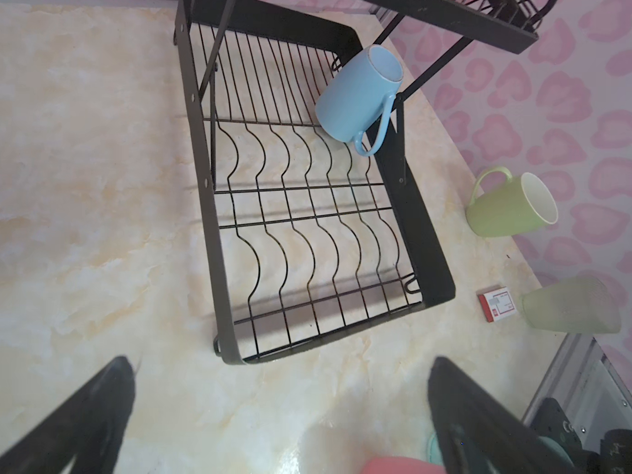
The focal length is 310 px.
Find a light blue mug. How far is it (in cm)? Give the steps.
Location: (358, 98)
Edges: (335, 77), (390, 113)
Apparent span = √((390 - 335)² + (113 - 77)²) = 66 px
Actual span ≈ 8.5 cm
Distance from the camera = focal length · actual span / apparent span = 310 · 8.5 / 66 = 39.9 cm
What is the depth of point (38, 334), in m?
0.248
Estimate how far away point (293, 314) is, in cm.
33.0
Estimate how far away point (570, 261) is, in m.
0.585
